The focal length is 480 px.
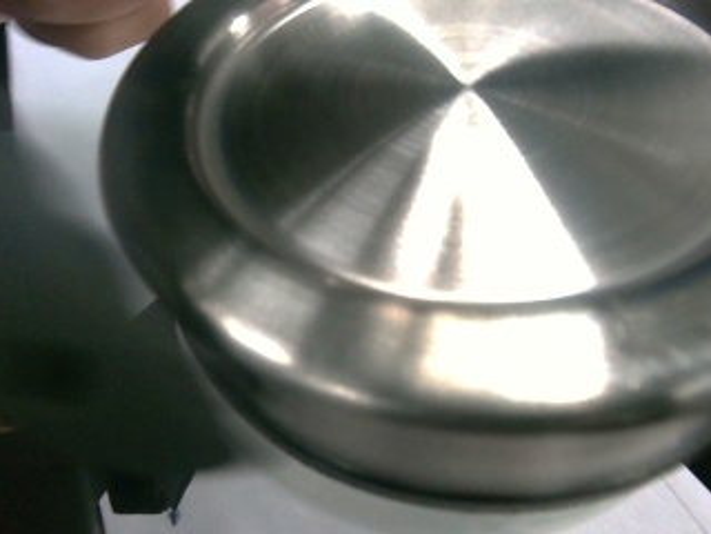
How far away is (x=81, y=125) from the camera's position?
0.916 feet

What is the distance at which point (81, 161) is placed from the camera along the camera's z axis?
0.860 ft

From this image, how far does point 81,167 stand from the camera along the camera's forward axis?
259mm

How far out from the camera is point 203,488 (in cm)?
16.2

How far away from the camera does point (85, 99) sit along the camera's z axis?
0.294m

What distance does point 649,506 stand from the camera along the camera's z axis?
15.3cm

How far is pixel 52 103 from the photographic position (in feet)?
0.956
